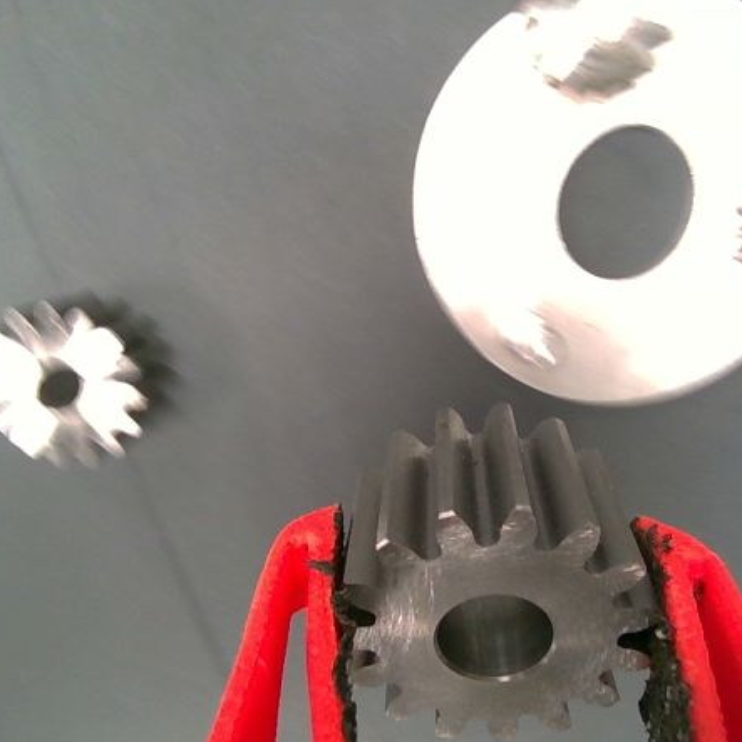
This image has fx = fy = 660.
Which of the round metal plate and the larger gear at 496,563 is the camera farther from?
The round metal plate
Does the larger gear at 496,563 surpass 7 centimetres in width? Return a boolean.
False
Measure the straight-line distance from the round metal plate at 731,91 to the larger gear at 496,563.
About 20.0 centimetres
